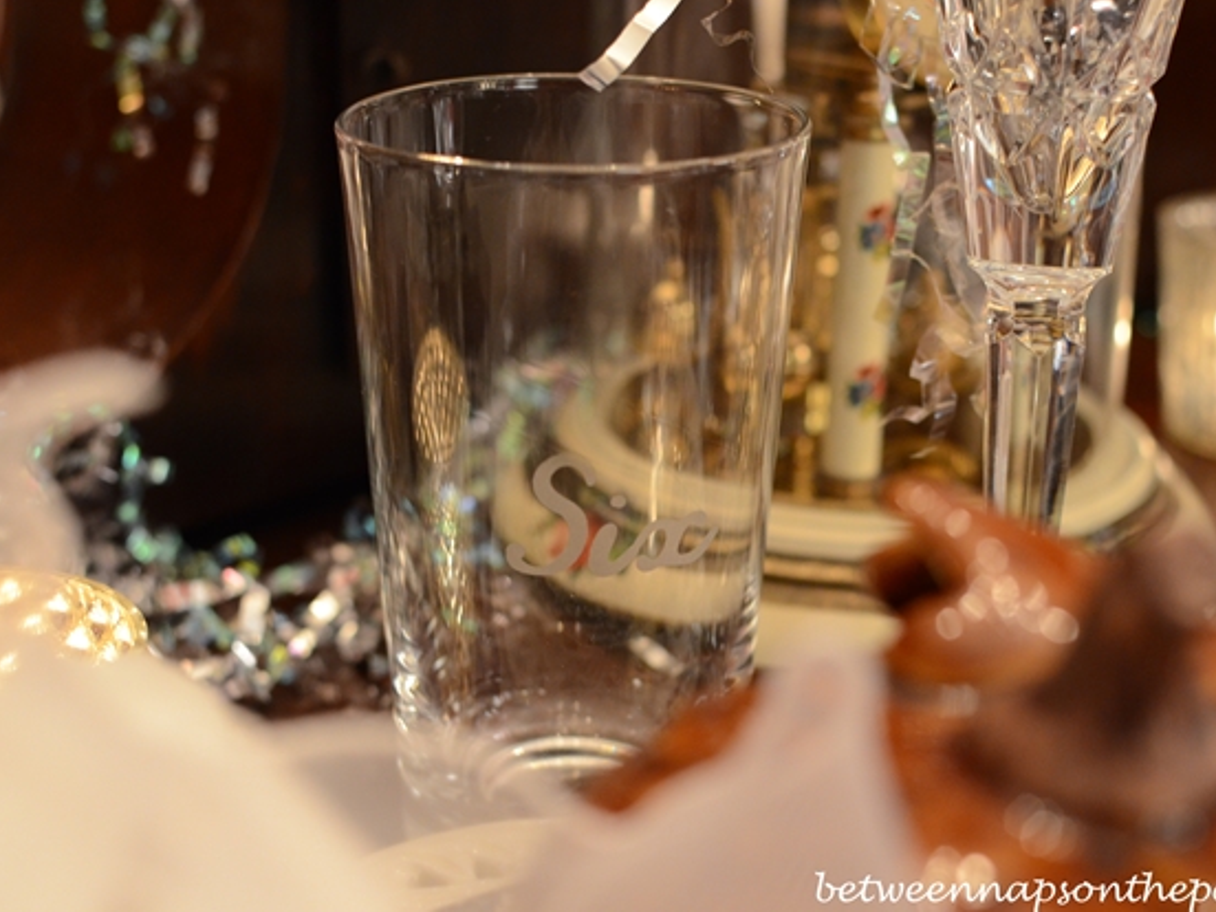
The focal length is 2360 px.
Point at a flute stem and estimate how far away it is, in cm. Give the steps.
Position in the image: (1032, 402)
Opposite edges: (1025, 518), (1038, 300)
Size in pixels = √((1038 - 1025)² + (518 - 300)²) = 218 px
Actual size ≈ 4.3 cm
Distance = focal length · actual size / size in pixels = 2360 · 4.3 / 218 = 46.6 cm
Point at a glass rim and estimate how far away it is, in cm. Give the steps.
Position in the image: (578, 166)
Opposite edges: (335, 122), (807, 126)
Size in pixels = √((807 - 335)² + (126 - 122)²) = 472 px
Actual size ≈ 8.4 cm
Distance = focal length · actual size / size in pixels = 2360 · 8.4 / 472 = 42.0 cm
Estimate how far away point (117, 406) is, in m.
0.589
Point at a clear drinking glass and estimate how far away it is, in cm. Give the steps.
Position in the image: (569, 408)
Opposite edges: (509, 798), (589, 91)
Size in pixels = √((589 - 509)² + (798 - 91)²) = 712 px
Actual size ≈ 12.7 cm
Distance = focal length · actual size / size in pixels = 2360 · 12.7 / 712 = 42.1 cm
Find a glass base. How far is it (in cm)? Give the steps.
Position in the image: (496, 776)
Opposite edges: (406, 787), (637, 750)
Size in pixels = √((637 - 406)² + (787 - 750)²) = 234 px
Actual size ≈ 4.3 cm
Distance = focal length · actual size / size in pixels = 2360 · 4.3 / 234 = 43.4 cm
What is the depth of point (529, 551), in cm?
42.2
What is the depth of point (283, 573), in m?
0.592
